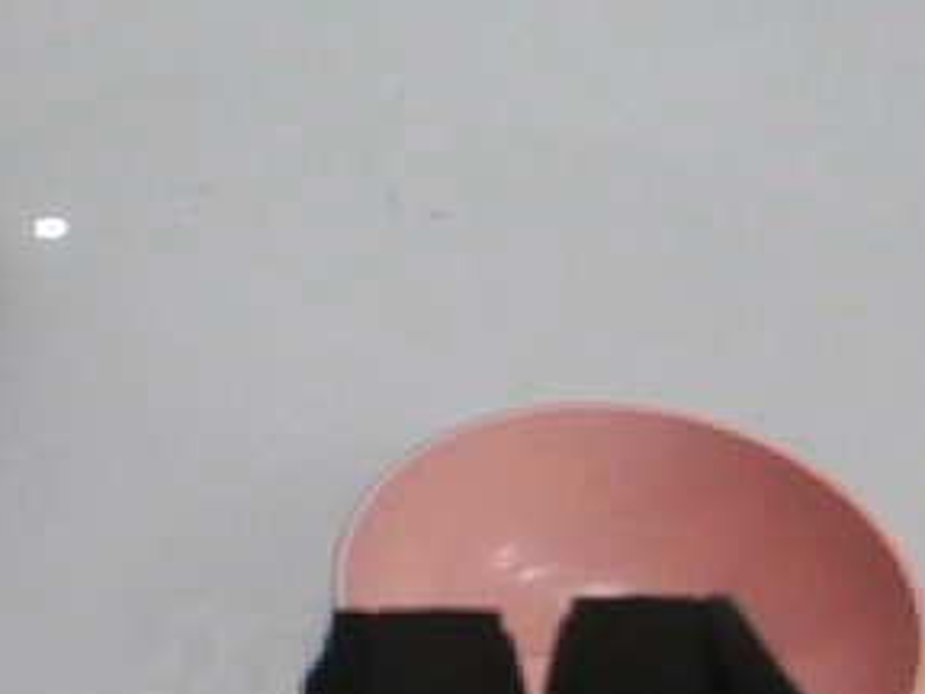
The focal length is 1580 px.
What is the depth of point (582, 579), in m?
0.41
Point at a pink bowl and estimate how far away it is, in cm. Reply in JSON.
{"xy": [531, 509], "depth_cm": 40.9}
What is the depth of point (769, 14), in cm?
79.3
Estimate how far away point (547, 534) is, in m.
0.41
